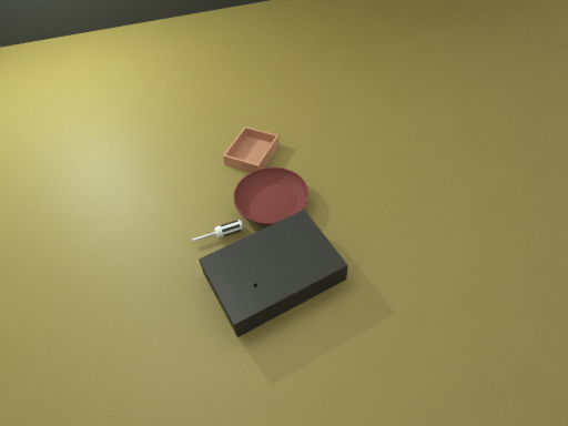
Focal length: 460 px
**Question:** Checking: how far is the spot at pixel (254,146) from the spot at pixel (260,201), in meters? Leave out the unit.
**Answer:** 0.135

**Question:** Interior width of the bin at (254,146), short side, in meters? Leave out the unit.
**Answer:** 0.064

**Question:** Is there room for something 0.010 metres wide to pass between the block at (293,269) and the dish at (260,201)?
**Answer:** no

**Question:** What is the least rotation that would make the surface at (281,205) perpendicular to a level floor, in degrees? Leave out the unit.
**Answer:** 90

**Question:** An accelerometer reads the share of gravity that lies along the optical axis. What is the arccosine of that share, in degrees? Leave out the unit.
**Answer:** 39

